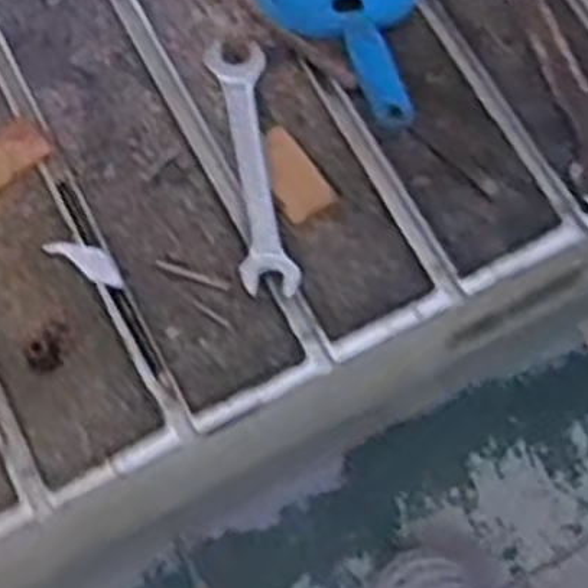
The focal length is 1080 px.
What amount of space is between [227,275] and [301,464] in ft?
2.47

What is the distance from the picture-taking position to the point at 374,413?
145.1 cm

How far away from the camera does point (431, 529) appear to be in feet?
4.68

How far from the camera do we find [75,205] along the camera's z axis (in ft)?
2.43

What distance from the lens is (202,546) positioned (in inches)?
55.57

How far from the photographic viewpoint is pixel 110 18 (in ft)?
2.57

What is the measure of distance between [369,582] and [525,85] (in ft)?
2.70

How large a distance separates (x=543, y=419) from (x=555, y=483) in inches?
3.27

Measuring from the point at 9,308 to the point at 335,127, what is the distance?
257 mm

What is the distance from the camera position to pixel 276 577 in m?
1.41

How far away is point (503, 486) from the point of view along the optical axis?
1.45 metres

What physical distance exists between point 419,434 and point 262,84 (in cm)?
78.5

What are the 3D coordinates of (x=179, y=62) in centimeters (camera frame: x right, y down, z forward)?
(-8.3, -16.8, 77.6)

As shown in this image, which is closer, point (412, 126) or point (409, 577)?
point (412, 126)

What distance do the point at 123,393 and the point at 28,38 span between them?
0.28 metres

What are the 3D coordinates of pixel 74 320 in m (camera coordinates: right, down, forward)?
(-0.145, 0.017, 0.715)

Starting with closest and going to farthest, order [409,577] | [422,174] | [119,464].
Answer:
[119,464] < [422,174] < [409,577]

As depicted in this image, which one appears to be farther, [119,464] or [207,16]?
[207,16]

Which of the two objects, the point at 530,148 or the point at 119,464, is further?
the point at 530,148

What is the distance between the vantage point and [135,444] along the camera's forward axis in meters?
0.69

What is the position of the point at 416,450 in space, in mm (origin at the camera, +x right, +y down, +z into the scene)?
(161, 204, 1446)

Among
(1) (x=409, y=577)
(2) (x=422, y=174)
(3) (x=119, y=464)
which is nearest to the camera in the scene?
(3) (x=119, y=464)

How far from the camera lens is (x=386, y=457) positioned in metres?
1.45
